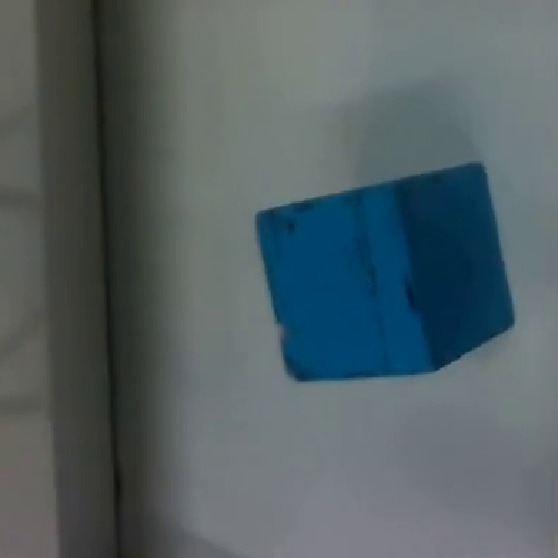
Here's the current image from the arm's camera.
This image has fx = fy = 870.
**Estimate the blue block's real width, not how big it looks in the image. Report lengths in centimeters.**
About 6.9 centimeters.

